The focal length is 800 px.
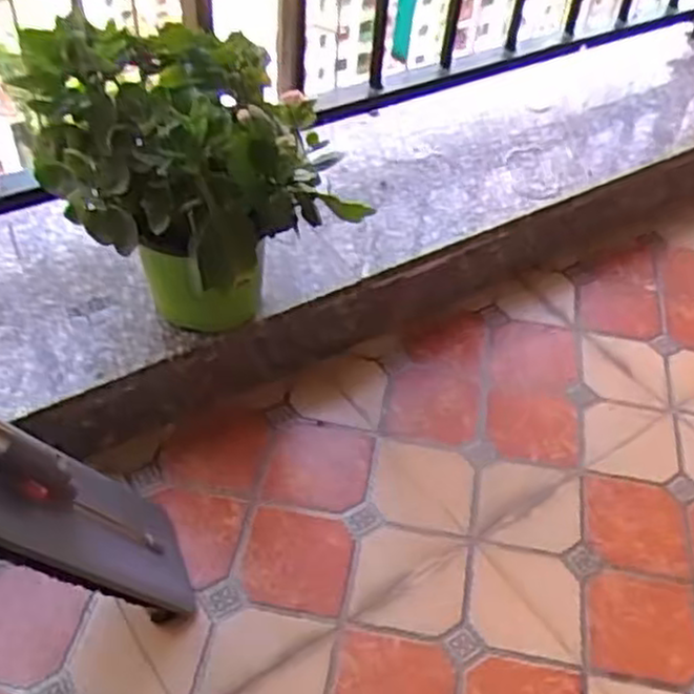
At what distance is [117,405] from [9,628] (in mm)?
212

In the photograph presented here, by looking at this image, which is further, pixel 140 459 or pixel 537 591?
pixel 140 459

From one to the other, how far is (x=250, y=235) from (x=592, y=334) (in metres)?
0.472

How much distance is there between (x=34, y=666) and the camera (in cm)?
65.7

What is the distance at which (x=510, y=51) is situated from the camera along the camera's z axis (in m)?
1.092

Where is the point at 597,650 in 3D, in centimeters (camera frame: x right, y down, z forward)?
(21.9, 26.5, 68.4)

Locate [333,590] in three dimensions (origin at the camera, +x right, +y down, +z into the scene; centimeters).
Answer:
(-1.2, 21.7, 70.7)

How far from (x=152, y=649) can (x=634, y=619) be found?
422mm

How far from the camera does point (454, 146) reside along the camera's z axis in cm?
107.2

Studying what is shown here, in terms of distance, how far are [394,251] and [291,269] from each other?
0.118 meters

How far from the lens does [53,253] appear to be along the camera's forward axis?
0.865 metres

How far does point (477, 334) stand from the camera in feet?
3.069

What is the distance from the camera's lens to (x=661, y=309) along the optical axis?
3.326 feet

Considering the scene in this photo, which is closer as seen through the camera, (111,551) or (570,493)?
(111,551)

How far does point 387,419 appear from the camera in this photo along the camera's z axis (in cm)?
85.1

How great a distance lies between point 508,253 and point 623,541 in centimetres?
38.7

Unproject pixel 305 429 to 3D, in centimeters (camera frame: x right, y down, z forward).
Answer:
(-4.4, 8.7, 83.4)

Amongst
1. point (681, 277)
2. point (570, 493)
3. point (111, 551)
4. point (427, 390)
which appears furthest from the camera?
point (681, 277)

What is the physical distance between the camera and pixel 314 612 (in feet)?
2.270

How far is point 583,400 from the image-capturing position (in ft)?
2.876

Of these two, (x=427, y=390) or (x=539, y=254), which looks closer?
(x=427, y=390)

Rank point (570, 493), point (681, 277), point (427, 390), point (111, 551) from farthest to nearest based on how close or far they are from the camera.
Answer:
point (681, 277), point (427, 390), point (570, 493), point (111, 551)

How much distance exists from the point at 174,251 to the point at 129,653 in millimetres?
337
